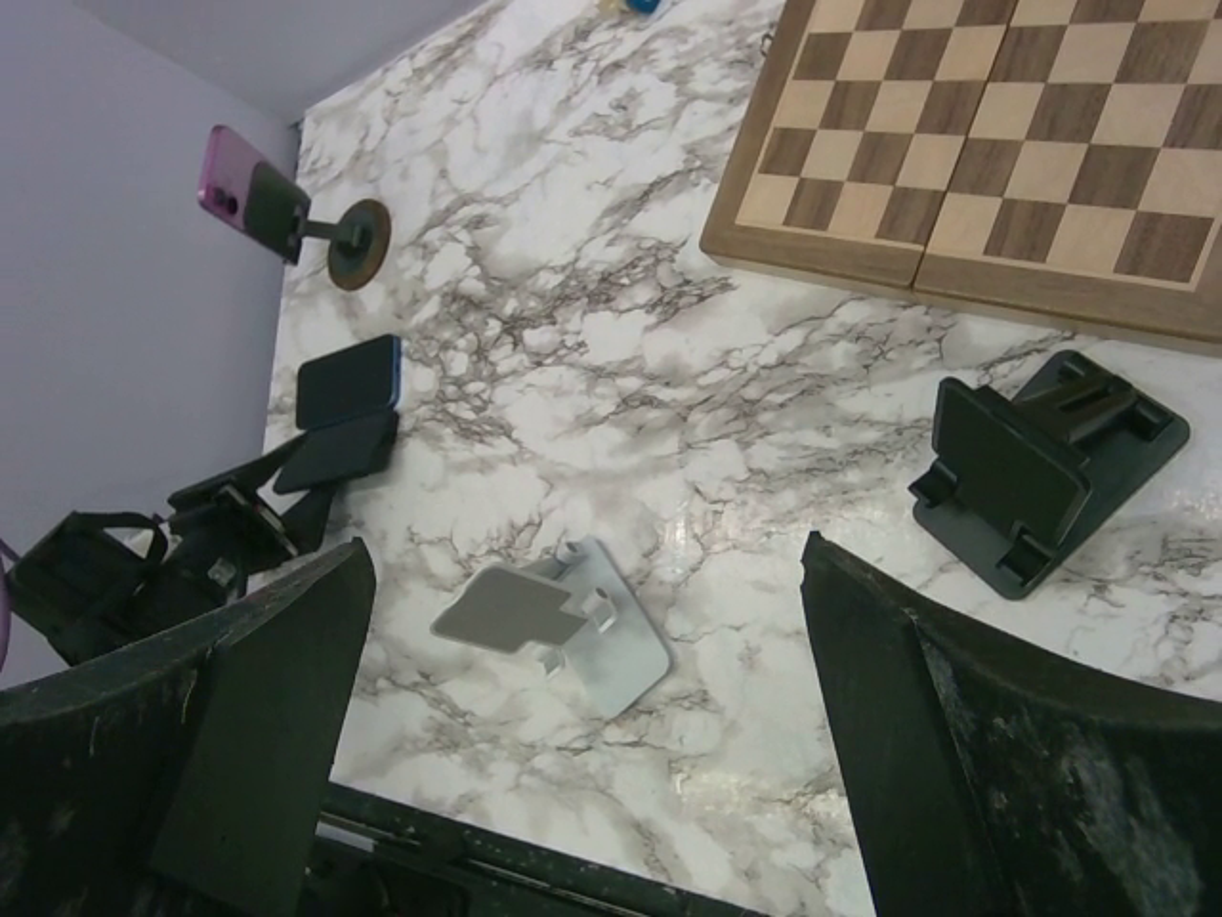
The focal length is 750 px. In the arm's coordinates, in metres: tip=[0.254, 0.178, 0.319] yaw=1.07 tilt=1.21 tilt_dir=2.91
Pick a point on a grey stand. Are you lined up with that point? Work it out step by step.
Grey stand: at (554, 621)
Going straight down, the gripper lands at: (941, 613)
Offset right in the image: about -0.211 m
Offset up in the image: about 0.002 m
Image right, in the arm's axes = (cos(yaw), sin(yaw)) = (cos(1.07), sin(1.07)) = (0.480, 0.877)
Image up, in the arm's axes = (-sin(yaw), cos(yaw)) = (-0.877, 0.480)
Move = offset right * image right + offset up * image up = -0.211 * (0.480, 0.877) + 0.002 * (-0.877, 0.480) = (-0.103, -0.184) m
Target = tip + move = (0.254, 0.178) + (-0.103, -0.184) = (0.151, -0.006) m
Distance to move = sqrt((-0.103)^2 + (-0.184)^2) = 0.211 m
Lined up (within 0.02 m)? 0.211 >= 0.02, so no
